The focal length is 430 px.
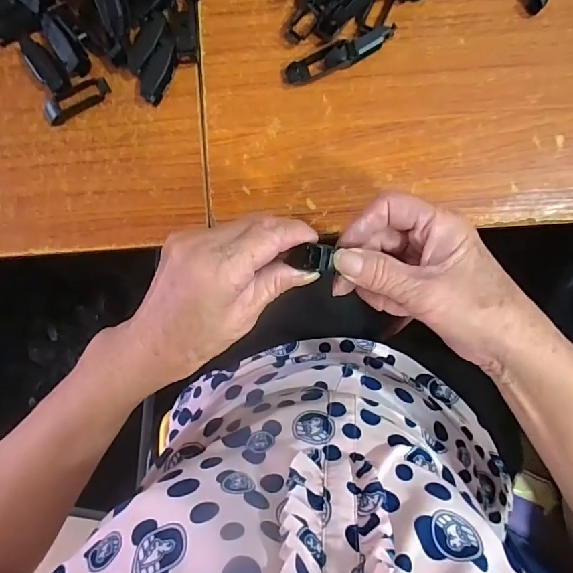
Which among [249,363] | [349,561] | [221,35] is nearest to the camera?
[349,561]

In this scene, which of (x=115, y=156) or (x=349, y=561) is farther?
(x=115, y=156)

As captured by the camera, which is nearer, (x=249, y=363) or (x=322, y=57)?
(x=322, y=57)

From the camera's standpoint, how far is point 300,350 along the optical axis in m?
0.429

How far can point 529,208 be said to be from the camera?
0.336 m

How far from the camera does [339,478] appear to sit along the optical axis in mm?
266

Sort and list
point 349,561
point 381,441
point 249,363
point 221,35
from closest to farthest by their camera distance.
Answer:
point 349,561
point 381,441
point 221,35
point 249,363

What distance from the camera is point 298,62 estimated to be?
13.15 inches

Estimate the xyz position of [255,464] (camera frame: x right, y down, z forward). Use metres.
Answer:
(-0.020, 0.116, 0.280)

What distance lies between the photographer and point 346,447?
0.295 meters

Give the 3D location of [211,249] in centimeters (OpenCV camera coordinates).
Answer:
(-4.1, -2.0, 23.2)

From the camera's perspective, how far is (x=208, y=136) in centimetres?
34.7

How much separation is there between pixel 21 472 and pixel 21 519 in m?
0.038

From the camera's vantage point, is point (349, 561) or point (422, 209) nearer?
point (349, 561)

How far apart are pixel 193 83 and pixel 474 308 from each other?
0.901ft

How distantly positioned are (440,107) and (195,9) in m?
0.208

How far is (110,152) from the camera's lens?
1.165 ft

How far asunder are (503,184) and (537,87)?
0.077 m

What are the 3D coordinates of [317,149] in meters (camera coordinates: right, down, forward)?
(0.025, -0.109, 0.343)

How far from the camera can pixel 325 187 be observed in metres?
0.344

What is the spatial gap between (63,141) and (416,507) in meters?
0.377

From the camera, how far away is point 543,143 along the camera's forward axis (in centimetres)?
33.4

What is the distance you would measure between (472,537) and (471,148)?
272mm
